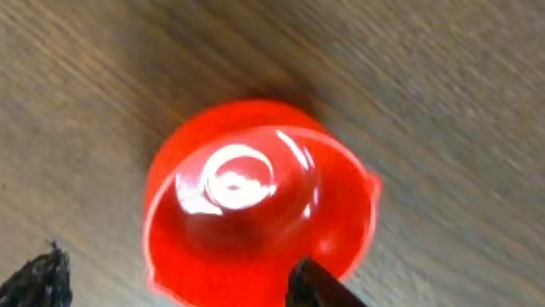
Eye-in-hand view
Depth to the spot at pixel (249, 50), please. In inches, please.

6 inches

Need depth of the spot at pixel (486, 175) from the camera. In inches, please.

7 inches

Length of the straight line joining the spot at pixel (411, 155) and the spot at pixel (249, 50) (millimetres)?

60 millimetres

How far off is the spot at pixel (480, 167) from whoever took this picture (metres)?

0.17 metres

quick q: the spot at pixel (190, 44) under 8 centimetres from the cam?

no

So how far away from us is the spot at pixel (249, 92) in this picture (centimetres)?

15 centimetres

